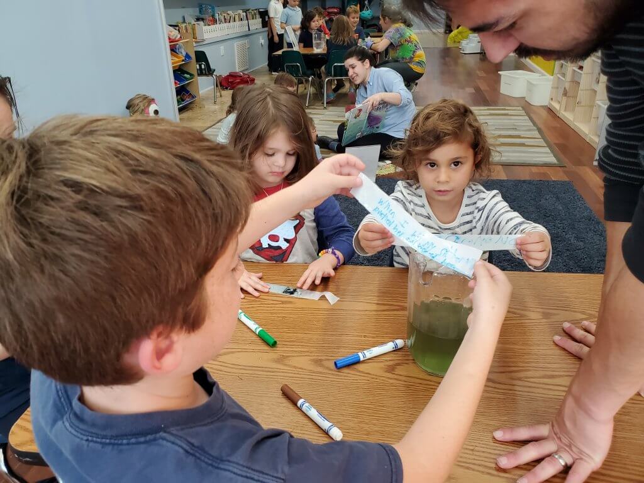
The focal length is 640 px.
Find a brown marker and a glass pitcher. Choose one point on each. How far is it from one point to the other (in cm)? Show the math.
Brown marker: at (312, 412), depth ~ 98.6 cm
Glass pitcher: at (435, 314), depth ~ 104.1 cm
Gap across the image ~ 24.9 cm
Depth gap = 104.1 - 98.6 = 5.5 cm
Total distance = sqrt(gap across the image**2 + depth gap**2) = sqrt(24.9**2 + 5.5**2) = 25.5 cm
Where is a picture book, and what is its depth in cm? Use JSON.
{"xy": [363, 122], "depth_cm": 351.7}
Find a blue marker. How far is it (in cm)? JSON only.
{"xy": [369, 353], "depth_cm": 110.5}
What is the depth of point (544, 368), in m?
1.074
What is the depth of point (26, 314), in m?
0.694
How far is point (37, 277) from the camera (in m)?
0.677
